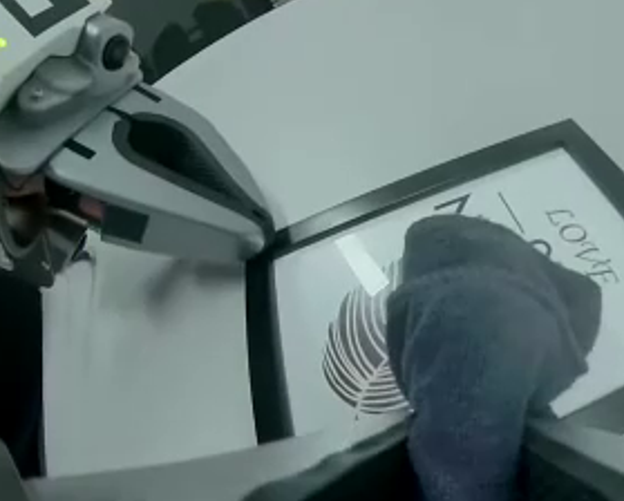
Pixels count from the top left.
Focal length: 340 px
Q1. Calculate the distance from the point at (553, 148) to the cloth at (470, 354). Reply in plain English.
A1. In the real scene, the point at (553, 148) and the cloth at (470, 354) are separated by 145 millimeters, point to point.

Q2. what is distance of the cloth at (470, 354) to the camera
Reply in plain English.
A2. In camera coordinates, the cloth at (470, 354) has a depth of 86 millimeters.

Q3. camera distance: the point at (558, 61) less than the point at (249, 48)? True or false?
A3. true

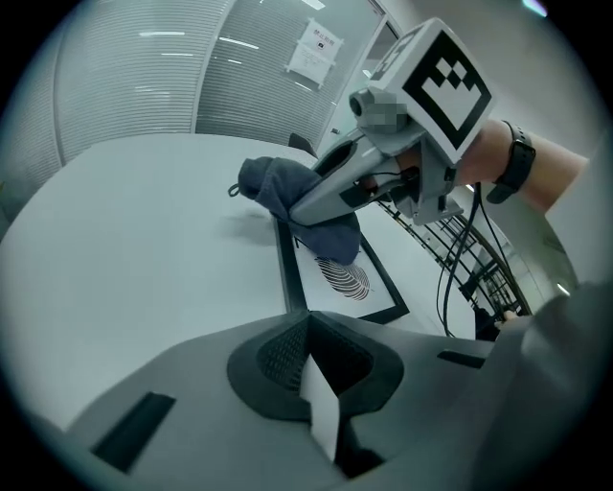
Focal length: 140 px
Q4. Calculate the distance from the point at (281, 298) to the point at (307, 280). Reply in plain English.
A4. In the real scene, the point at (281, 298) and the point at (307, 280) are separated by 33 millimeters, point to point.

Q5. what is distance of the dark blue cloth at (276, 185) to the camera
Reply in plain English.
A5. In camera coordinates, the dark blue cloth at (276, 185) has a depth of 120 millimeters.

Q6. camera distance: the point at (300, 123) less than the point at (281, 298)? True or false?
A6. false

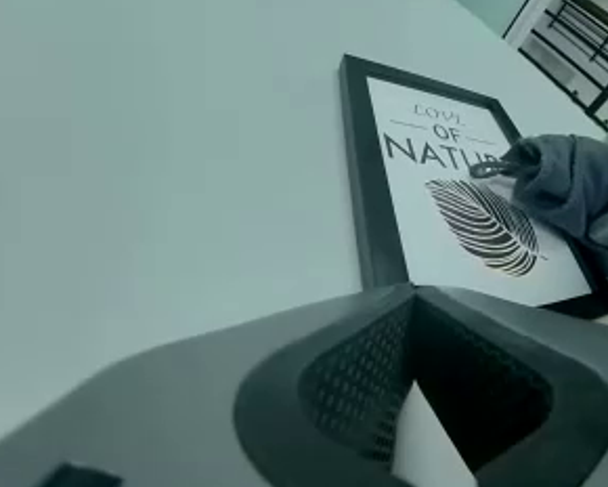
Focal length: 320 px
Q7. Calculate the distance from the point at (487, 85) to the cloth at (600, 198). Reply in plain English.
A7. In the real scene, the point at (487, 85) and the cloth at (600, 198) are separated by 203 millimeters, point to point.

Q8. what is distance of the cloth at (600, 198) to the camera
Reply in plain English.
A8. In camera coordinates, the cloth at (600, 198) has a depth of 124 millimeters.

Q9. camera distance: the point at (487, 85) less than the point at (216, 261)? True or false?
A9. false

